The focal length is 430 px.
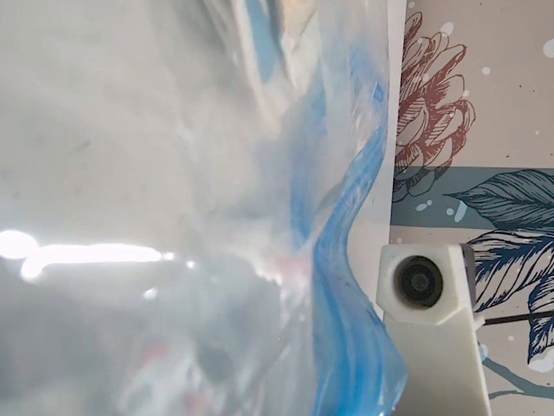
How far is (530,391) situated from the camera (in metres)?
0.58

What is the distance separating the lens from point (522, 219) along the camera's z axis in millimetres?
595

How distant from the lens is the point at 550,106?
590mm

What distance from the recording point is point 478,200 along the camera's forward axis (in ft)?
2.04

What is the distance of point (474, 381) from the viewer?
6.21 inches

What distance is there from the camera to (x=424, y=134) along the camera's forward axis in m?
0.66
